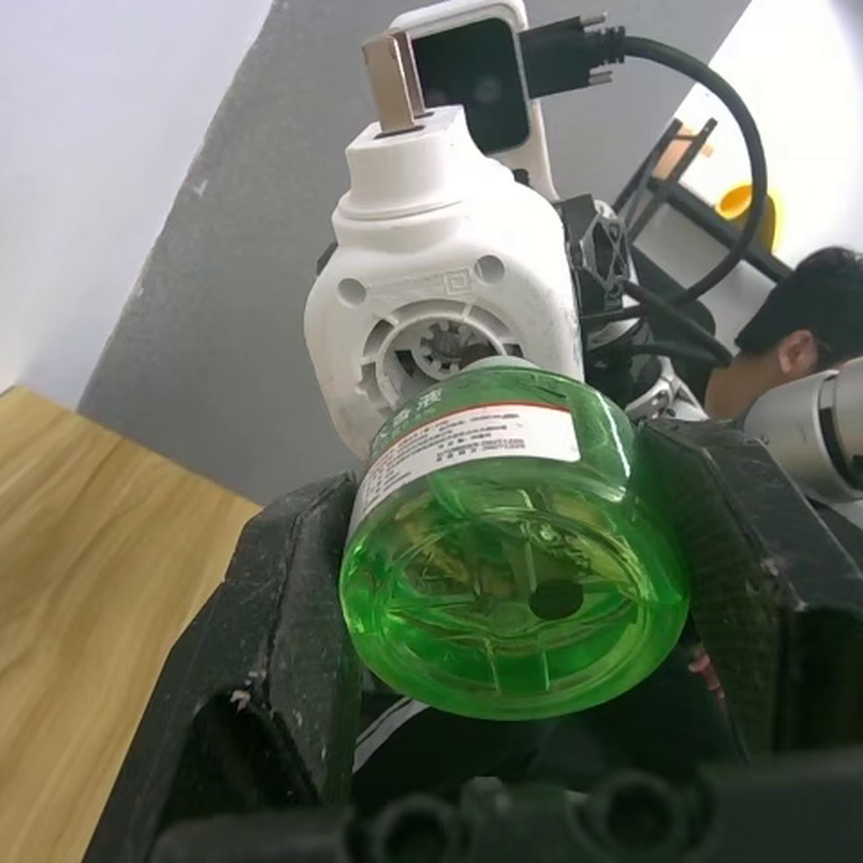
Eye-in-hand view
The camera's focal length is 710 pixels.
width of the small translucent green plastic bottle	4.0 cm.
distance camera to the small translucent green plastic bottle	9.1 cm.
